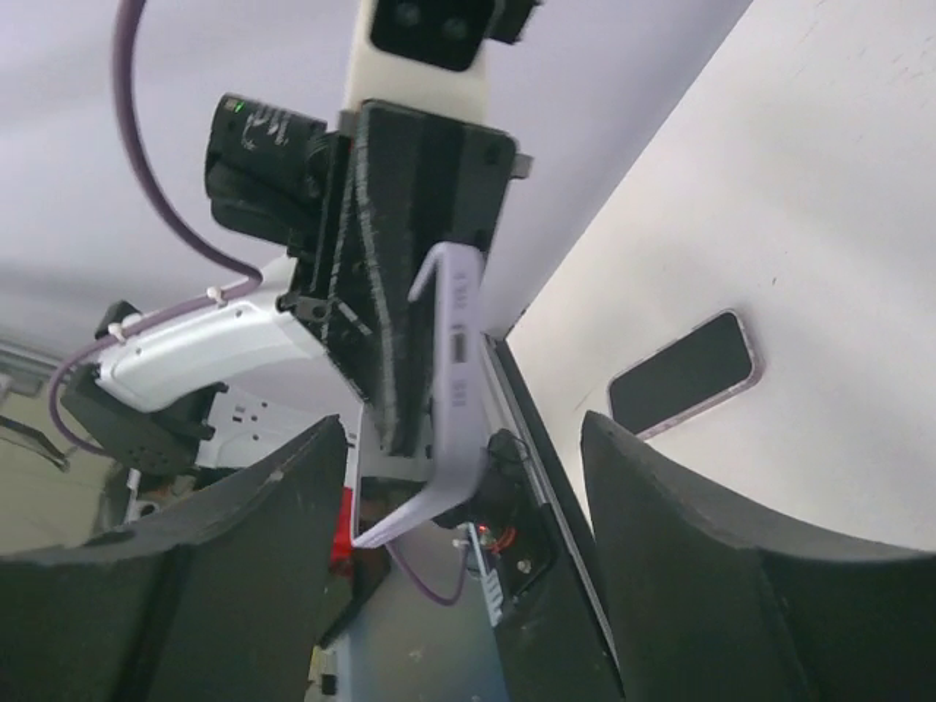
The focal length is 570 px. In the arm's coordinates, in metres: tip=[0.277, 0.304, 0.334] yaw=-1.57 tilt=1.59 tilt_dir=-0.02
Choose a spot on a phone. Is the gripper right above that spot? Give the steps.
Phone: pixel (704, 369)
Spot straight below the gripper: (464, 425)
Offset right in the picture ≈ -0.084 m (measured parallel to the ground, though from here the point appears right of the landing spot)
Offset up in the picture ≈ 0.223 m
Picture right, in the arm's axes = (cos(yaw), sin(yaw)) = (cos(-1.57), sin(-1.57)) = (0.001, -1.000)
Picture up, in the arm's axes = (-sin(yaw), cos(yaw)) = (1.000, 0.001)
Move = offset right × picture right + offset up × picture up = -0.084 × (0.001, -1.000) + 0.223 × (1.000, 0.001) = (0.223, 0.084) m
Goal = tip + move = (0.277, 0.304) + (0.223, 0.084) = (0.500, 0.388) m
Distance to move = √(0.223² + 0.084²) = 0.238 m
Lined up (within 0.02 m)? 0.238 ≥ 0.02, so no
